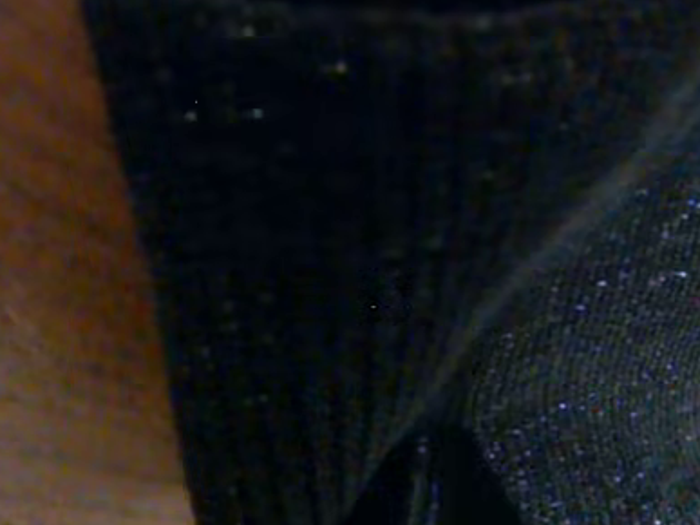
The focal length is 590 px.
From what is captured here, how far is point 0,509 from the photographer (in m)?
0.07

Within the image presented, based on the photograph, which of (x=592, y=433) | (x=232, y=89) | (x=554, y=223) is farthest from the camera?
(x=592, y=433)

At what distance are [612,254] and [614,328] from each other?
0.62 inches

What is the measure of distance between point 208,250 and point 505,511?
0.145 ft

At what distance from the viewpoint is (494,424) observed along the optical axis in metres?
0.10

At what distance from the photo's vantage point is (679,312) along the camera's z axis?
0.11 meters

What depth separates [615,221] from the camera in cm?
10.1

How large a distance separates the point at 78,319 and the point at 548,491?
0.300ft

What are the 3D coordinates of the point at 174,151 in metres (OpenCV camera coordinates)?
(-0.018, -0.011, 0.062)

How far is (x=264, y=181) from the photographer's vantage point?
0.07 meters

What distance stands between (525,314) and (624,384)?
0.111 ft

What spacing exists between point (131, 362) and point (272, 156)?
0.03 m

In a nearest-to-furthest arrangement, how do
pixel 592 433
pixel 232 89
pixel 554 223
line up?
pixel 232 89 < pixel 554 223 < pixel 592 433

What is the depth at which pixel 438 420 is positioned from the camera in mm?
95

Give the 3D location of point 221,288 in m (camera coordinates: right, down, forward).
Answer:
(-0.015, 0.003, 0.071)

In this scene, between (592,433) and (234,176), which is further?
(592,433)

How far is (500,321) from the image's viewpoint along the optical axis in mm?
97

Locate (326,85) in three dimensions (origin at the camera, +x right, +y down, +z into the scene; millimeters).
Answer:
(-2, -19, 64)

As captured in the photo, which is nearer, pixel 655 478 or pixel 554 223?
pixel 554 223

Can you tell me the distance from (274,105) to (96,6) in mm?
18

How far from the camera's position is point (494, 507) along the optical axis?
66 millimetres

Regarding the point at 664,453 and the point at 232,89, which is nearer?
the point at 232,89

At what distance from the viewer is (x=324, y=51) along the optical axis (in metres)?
0.06
